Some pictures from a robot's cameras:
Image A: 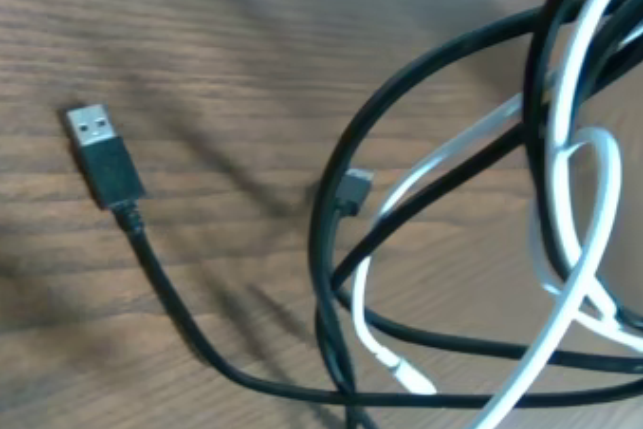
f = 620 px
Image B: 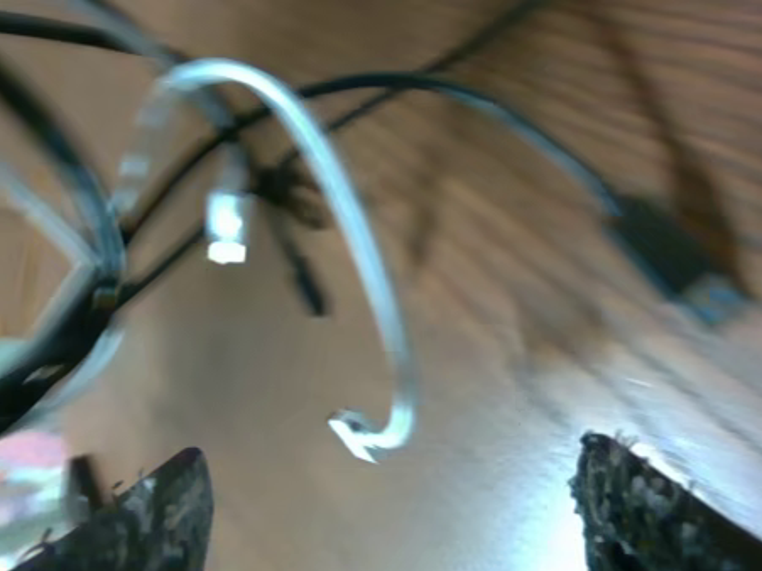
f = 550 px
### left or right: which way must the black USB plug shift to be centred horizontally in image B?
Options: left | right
left

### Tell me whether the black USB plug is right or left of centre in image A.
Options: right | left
left

